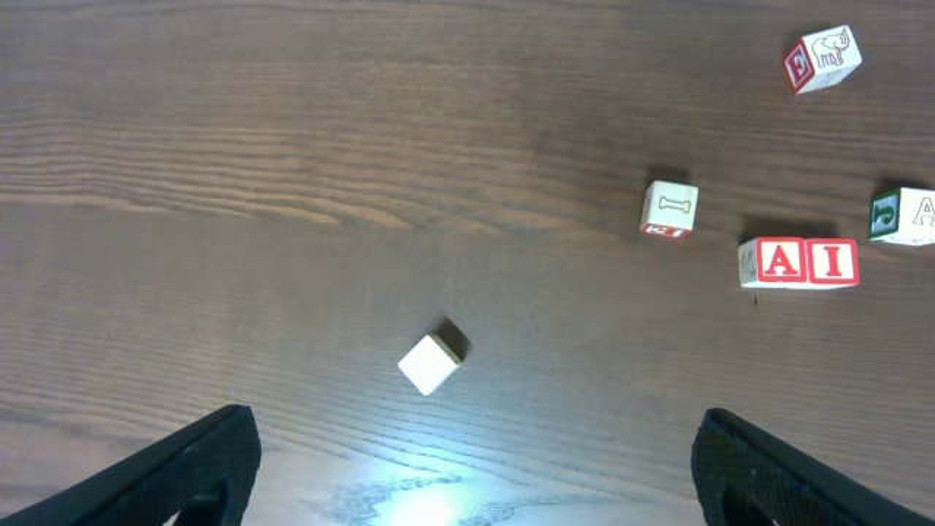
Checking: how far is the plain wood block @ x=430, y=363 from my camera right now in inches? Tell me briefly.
13 inches.
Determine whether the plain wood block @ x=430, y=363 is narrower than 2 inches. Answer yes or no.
yes
